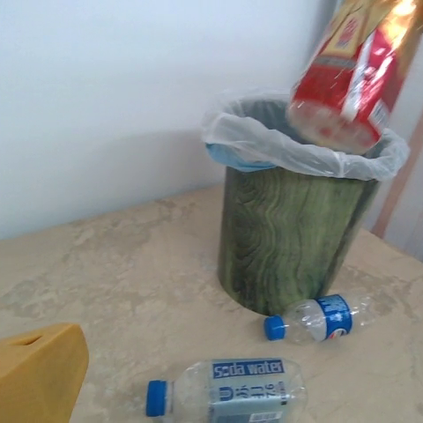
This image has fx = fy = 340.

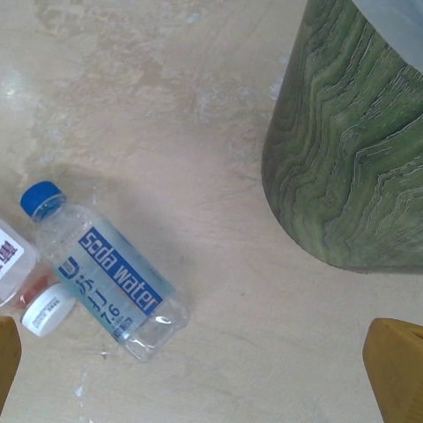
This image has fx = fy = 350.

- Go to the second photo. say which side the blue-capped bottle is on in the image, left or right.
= left
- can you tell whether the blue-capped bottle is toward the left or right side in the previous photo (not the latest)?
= right
